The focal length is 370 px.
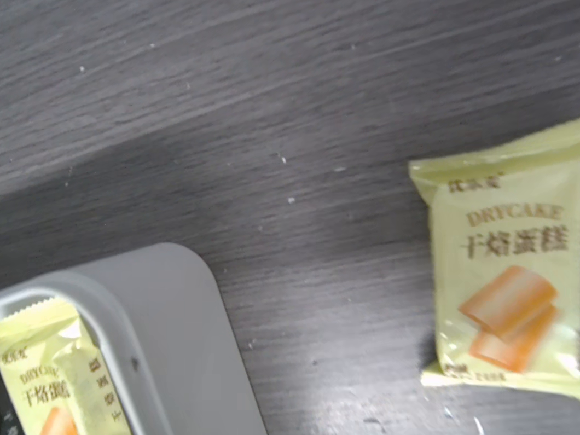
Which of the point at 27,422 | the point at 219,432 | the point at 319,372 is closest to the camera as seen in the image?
the point at 219,432

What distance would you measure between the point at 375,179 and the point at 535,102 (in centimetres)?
5.6

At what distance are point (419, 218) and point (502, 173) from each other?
31 millimetres

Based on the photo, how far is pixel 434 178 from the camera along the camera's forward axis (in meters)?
0.12

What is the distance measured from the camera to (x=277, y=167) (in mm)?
145

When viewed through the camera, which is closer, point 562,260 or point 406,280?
point 562,260

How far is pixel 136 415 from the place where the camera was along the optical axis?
0.338 ft

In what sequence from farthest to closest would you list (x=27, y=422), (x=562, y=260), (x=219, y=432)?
1. (x=27, y=422)
2. (x=219, y=432)
3. (x=562, y=260)

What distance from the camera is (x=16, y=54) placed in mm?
177

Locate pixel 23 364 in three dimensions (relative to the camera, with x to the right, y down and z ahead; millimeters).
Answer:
(-114, 60, 168)

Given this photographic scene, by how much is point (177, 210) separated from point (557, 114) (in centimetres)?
14.4

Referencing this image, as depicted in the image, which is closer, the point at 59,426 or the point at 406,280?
the point at 406,280

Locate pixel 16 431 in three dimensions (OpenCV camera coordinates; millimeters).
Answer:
(-131, 97, 185)

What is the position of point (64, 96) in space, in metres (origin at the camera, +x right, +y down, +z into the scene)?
(-0.094, -0.047, 0.172)

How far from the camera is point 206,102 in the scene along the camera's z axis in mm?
151

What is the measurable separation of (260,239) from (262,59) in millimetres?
63

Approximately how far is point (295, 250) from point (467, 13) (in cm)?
9.6

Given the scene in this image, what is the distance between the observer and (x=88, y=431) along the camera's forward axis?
0.527 feet

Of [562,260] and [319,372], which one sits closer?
[562,260]

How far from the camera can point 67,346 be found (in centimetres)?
16.3

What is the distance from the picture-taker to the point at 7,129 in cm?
18.4

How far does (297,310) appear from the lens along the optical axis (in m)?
0.15

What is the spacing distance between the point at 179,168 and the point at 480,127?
0.12 metres
